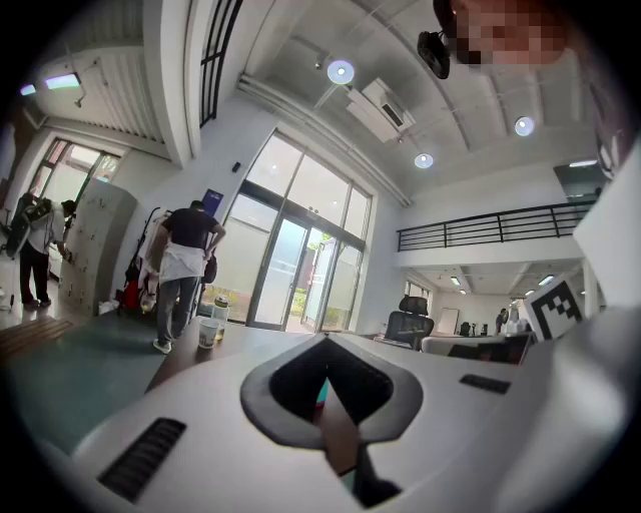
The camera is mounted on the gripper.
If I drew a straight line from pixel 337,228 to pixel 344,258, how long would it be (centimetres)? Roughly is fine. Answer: I get 76 centimetres.
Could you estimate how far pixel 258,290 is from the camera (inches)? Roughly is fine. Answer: Approximately 103 inches.
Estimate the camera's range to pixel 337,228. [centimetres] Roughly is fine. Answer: Looks like 365 centimetres.
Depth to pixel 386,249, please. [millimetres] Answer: 4310 millimetres, roughly.
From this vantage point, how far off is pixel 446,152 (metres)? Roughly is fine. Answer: It's roughly 3.18 metres from the lens.
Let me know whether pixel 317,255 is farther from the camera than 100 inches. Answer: Yes.
